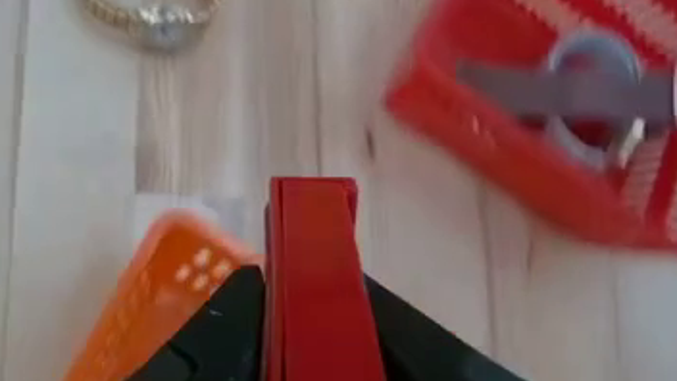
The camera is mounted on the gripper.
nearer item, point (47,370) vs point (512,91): point (47,370)
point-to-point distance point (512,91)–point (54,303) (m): 0.208
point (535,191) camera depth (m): 0.290
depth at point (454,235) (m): 0.293
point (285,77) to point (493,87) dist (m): 0.090
